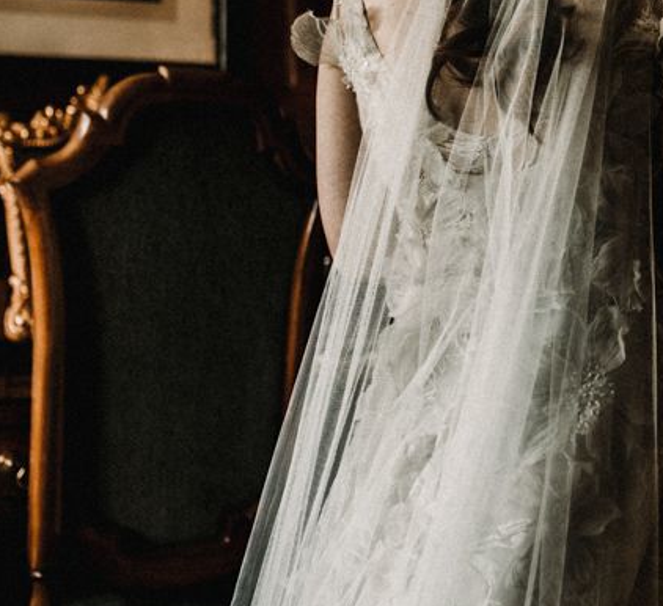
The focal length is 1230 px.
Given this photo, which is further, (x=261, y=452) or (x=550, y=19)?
(x=261, y=452)

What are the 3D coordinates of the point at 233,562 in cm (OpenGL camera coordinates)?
(-14, -38, -184)

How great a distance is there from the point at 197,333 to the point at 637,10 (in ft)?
2.57

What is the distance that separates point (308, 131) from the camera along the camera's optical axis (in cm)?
302

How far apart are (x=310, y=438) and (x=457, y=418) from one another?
0.25 meters

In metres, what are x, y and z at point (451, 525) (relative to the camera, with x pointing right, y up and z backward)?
(0.12, -0.22, -1.26)

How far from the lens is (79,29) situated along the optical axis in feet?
9.21

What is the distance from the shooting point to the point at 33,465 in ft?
5.55

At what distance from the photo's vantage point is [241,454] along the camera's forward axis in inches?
71.4

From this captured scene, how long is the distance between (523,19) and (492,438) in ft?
1.45

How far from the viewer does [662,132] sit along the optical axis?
52.0 inches

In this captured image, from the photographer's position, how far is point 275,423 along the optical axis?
5.97ft

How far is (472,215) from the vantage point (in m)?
1.35

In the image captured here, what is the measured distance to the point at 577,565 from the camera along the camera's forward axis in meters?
1.25

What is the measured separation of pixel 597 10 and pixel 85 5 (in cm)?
180

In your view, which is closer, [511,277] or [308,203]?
[511,277]

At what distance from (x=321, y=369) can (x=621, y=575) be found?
443mm

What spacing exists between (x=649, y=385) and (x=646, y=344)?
4 cm

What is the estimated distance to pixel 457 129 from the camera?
53.2 inches

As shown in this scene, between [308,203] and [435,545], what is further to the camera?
[308,203]

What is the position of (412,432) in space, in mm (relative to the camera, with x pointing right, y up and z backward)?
(89, -142, -1362)
